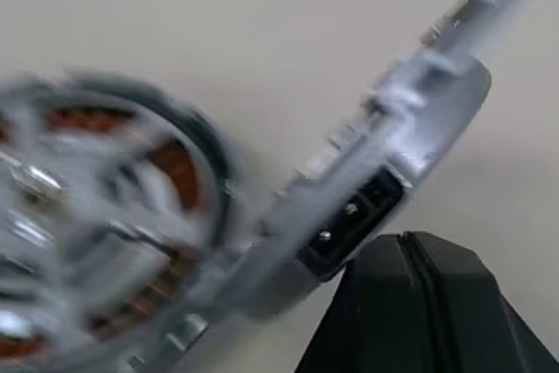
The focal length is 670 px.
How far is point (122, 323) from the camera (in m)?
0.139
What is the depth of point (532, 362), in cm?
6.7
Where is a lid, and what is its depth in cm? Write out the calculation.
Position in the image: (341, 200)
Opposite edges: (361, 108), (431, 169)
Size in pixels = √((431 − 361)² + (169 − 108)²) = 93 px
True size ≈ 1.3 cm
Depth = focal length × true size ÷ size in pixels = 670 × 1.3 ÷ 93 = 9.4 cm
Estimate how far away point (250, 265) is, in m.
0.094
